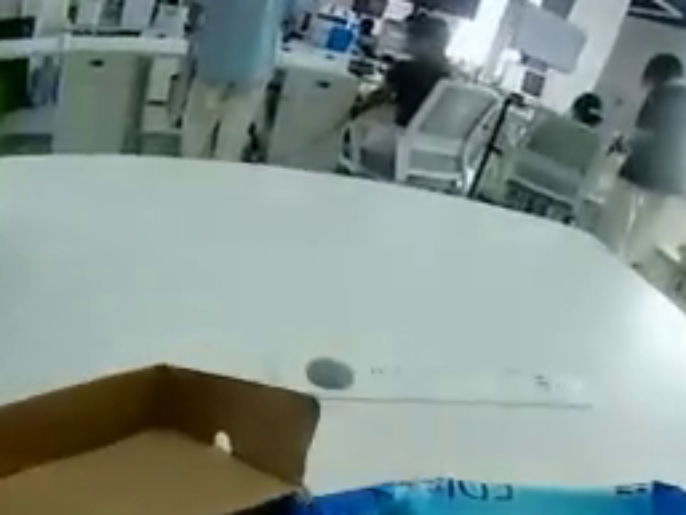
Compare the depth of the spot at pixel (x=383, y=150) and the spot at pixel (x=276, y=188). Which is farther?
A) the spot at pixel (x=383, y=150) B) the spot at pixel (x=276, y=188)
A)

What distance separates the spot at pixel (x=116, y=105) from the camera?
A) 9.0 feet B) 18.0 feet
A)

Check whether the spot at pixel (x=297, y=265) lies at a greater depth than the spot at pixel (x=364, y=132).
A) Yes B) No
B)

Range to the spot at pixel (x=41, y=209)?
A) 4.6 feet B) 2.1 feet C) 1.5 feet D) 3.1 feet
B)

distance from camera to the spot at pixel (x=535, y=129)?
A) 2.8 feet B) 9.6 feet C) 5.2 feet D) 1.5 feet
B)

